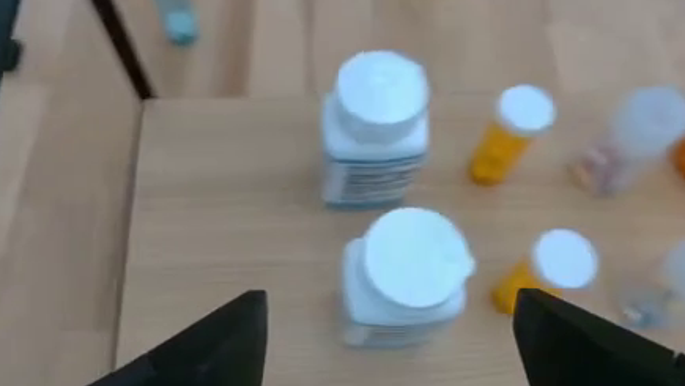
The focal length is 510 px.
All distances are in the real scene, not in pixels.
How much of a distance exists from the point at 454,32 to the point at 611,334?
14.42 inches

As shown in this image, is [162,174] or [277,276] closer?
[277,276]

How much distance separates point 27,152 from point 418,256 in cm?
28.8

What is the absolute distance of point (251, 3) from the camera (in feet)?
1.350

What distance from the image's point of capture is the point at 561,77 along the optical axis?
15.58 inches

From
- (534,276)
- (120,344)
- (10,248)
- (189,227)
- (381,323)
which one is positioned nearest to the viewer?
(381,323)

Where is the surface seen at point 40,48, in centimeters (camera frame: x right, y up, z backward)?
(-22.3, 10.7, -37.9)

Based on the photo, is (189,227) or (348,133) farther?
(189,227)

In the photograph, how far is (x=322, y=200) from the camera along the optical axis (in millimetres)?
284

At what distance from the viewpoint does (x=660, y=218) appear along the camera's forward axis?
293 millimetres

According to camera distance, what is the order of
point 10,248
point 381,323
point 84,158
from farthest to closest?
point 84,158
point 10,248
point 381,323

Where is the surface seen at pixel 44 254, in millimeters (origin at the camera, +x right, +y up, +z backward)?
(-182, -38, -307)

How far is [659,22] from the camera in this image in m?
0.430

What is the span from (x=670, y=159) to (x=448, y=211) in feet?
0.483

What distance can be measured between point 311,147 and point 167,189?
0.084 m

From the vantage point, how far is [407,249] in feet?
0.609

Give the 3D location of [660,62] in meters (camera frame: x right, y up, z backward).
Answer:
(0.254, 0.104, -0.410)

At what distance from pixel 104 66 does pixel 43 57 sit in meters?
0.046

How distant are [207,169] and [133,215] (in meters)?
0.047

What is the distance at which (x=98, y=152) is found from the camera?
342mm

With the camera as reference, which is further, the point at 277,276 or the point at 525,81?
the point at 525,81

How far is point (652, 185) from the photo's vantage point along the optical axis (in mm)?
303

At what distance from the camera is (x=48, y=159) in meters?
0.337
